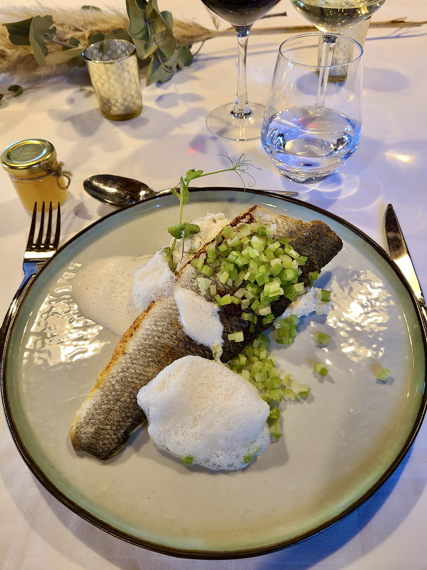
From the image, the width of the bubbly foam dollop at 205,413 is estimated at 7.4 centimeters.
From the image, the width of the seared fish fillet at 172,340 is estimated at 5.3 centimeters.
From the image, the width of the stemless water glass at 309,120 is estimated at 7.3 centimeters.
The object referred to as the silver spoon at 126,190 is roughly 16.5 centimeters long.
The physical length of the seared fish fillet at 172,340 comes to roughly 19.1 centimeters.
